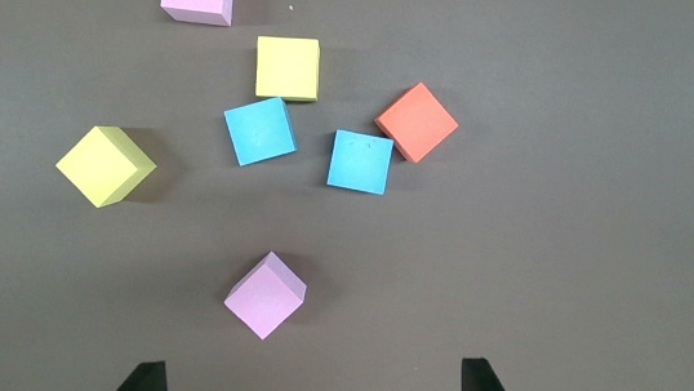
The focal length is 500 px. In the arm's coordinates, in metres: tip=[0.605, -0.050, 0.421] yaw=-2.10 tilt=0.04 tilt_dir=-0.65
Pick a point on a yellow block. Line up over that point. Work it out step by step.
Yellow block: pixel (105, 164)
Going straight down, the gripper lands at: (333, 209)
Error right in the picture ≈ -0.235 m
Error up in the picture ≈ 0.059 m
Picture right, in the arm's axes = (cos(yaw), sin(yaw)) = (cos(-2.10), sin(-2.10)) = (-0.505, -0.863)
Picture up, in the arm's axes = (-sin(yaw), cos(yaw)) = (0.863, -0.505)
Move = error right * picture right + error up * picture up = -0.235 * (-0.505, -0.863) + 0.059 * (0.863, -0.505) = (0.170, 0.173) m
Goal = tip + move = (0.605, -0.050) + (0.170, 0.173) = (0.775, 0.123) m
Length of the move = sqrt(0.170^2 + 0.173^2) = 0.243 m
Lined up before the move (within 0.02 m)? 0.243 >= 0.02, so no
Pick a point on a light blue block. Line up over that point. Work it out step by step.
Light blue block: pixel (259, 125)
Going straight down, the gripper lands at: (333, 209)
Error right in the picture ≈ -0.074 m
Error up in the picture ≈ 0.096 m
Picture right, in the arm's axes = (cos(yaw), sin(yaw)) = (cos(-2.10), sin(-2.10)) = (-0.505, -0.863)
Picture up, in the arm's axes = (-sin(yaw), cos(yaw)) = (0.863, -0.505)
Move = error right * picture right + error up * picture up = -0.074 * (-0.505, -0.863) + 0.096 * (0.863, -0.505) = (0.120, 0.015) m
Goal = tip + move = (0.605, -0.050) + (0.120, 0.015) = (0.725, -0.035) m
Length of the move = sqrt(0.120^2 + 0.015^2) = 0.121 m
Lined up before the move (within 0.02 m)? 0.121 >= 0.02, so no
